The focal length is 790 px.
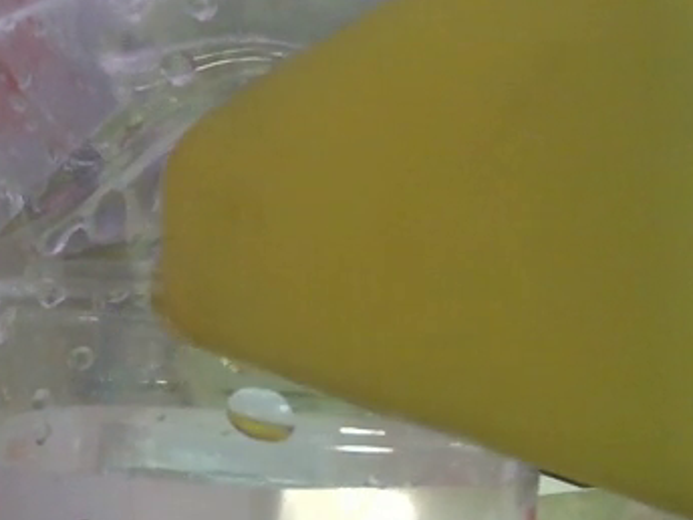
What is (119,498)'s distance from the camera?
0.060 meters

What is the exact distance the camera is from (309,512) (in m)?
0.060

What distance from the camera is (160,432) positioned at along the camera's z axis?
0.063 m

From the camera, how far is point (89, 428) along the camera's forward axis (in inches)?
2.53

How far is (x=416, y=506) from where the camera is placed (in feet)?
0.207

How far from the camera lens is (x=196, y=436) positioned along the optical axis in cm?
6.3

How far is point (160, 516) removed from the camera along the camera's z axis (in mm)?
59

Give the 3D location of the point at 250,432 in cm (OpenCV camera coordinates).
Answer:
(-0.8, 1.4, 6.3)

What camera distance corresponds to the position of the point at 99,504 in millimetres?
60

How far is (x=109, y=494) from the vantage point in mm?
60
